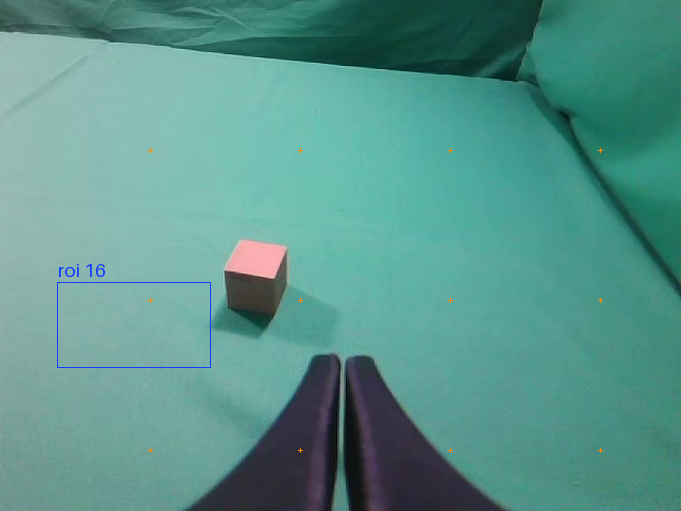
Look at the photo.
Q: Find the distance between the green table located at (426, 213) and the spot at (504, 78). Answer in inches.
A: 14.5
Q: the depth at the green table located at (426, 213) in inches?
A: 16.2
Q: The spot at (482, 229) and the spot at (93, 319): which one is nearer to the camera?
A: spot at (93, 319)
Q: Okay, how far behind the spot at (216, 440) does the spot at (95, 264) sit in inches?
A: 3.7
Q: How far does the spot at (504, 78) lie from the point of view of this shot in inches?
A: 27.2
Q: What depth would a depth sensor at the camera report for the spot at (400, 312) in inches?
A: 12.7
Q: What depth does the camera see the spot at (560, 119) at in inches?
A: 22.1
